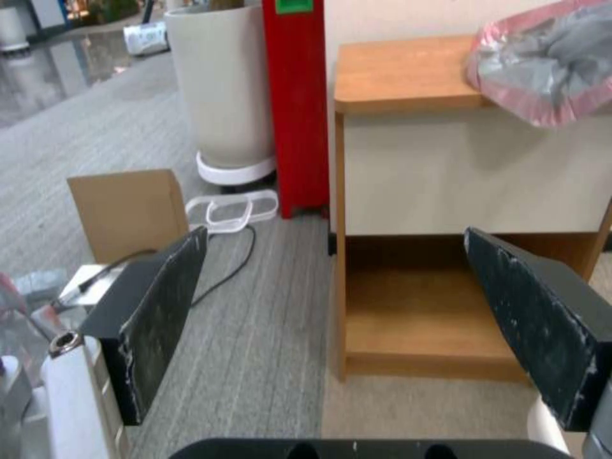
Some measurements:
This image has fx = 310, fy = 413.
Compute the norm of the vector from the bag near 547,64 to the table near 396,79. Use metres. Answer: 0.18 metres
Not the pixel distance, the real one: how far is pixel 428,204 from pixel 428,383 in metres? Answer: 0.31 metres
Is the gap between the camera and pixel 27,145 smaller than 0.83 metres? Answer: no
In terms of depth, which comes first from the camera: the bag near 547,64 or pixel 386,76? Answer: the bag near 547,64
